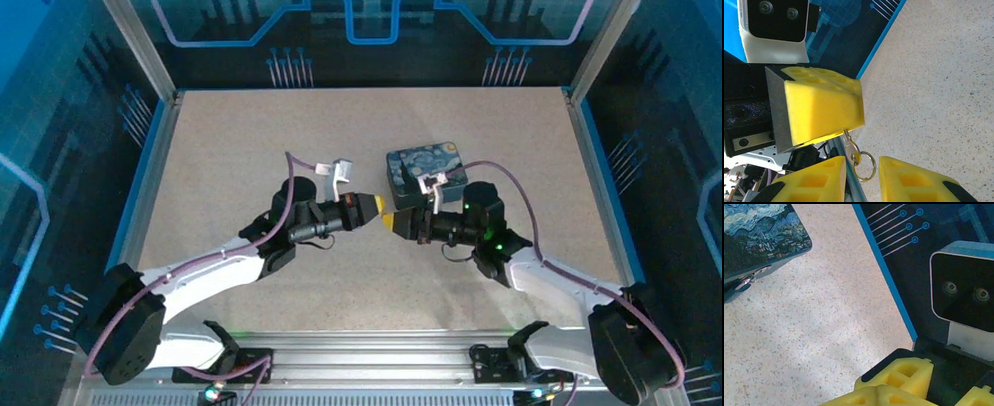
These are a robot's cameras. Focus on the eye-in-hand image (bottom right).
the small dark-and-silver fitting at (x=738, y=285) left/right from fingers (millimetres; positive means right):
-140
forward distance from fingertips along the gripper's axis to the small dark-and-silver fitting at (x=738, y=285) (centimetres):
18.1
